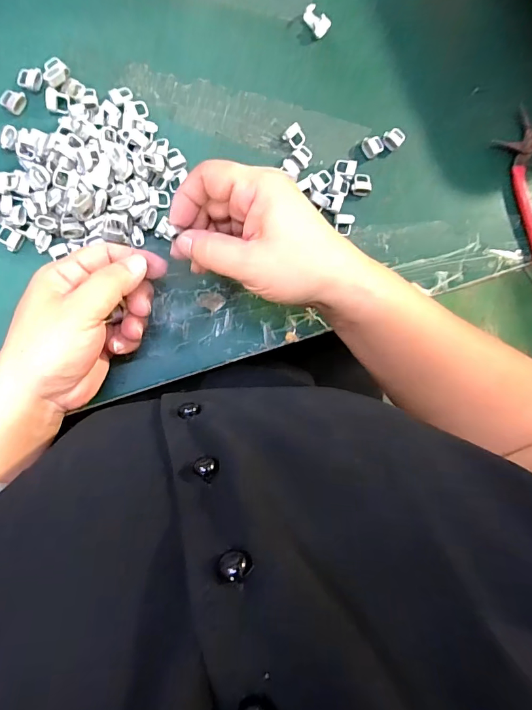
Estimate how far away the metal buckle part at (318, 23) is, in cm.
32.3
